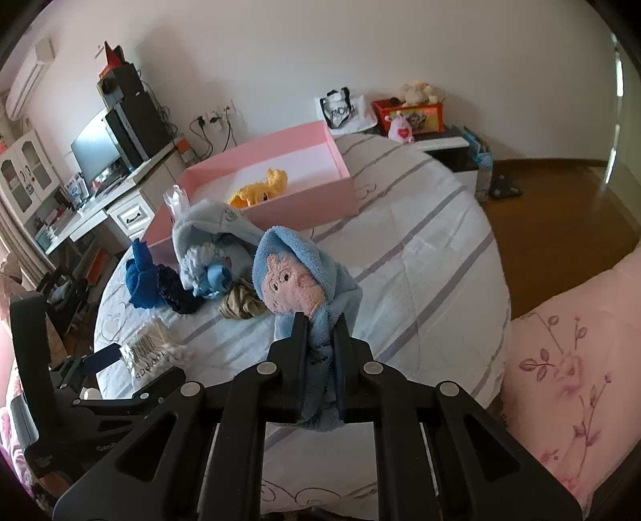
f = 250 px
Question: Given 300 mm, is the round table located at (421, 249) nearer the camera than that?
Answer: Yep.

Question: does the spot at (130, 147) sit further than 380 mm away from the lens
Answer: Yep.

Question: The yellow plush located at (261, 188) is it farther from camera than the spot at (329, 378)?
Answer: Yep.

